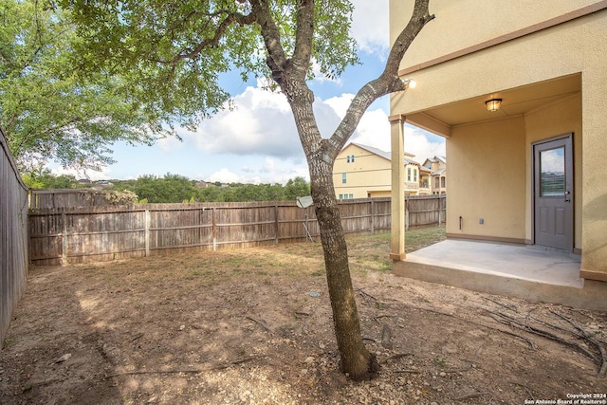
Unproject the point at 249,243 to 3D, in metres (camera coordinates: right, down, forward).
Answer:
(-1.91, 1.46, 9.44)

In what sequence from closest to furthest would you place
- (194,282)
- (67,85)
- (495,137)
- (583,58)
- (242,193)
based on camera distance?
(583,58), (194,282), (495,137), (67,85), (242,193)

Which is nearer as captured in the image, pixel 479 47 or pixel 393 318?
pixel 393 318

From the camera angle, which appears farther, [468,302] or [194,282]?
[194,282]

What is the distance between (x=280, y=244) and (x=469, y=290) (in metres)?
6.62

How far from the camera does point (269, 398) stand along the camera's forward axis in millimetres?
2070

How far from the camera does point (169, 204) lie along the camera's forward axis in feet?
27.6

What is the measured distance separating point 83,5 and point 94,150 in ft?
30.7

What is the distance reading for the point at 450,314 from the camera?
3.46 m

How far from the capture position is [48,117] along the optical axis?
26.4 feet

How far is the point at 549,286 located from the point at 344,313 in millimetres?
3436

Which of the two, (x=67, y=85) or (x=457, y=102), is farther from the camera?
(x=67, y=85)

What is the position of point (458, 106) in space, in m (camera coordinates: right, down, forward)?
(3.13, -1.93, 5.33)

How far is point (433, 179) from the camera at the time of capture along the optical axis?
3117cm

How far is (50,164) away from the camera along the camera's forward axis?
982 centimetres

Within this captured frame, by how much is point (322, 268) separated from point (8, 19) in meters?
11.0

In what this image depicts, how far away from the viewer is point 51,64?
297 inches

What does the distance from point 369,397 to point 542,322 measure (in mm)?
2652

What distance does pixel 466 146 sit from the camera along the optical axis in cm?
711

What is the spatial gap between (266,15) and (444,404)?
3.78 m

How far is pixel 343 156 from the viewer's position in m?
27.0

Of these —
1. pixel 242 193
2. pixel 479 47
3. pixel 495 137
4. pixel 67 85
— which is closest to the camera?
pixel 479 47

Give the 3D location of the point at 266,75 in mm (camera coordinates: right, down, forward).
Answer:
(-732, -2485, 5164)
